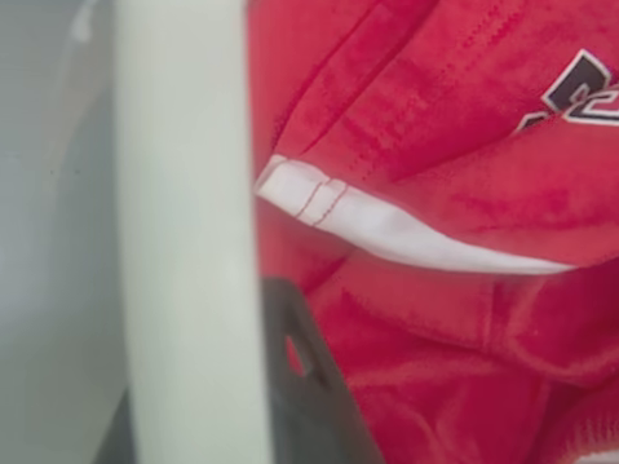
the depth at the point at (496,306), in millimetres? about 176 millimetres
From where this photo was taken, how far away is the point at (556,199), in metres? about 0.17 metres
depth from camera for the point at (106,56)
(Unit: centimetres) about 20 centimetres
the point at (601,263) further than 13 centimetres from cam yes
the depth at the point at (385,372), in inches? about 7 inches
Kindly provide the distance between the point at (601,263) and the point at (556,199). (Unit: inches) about 1 inch
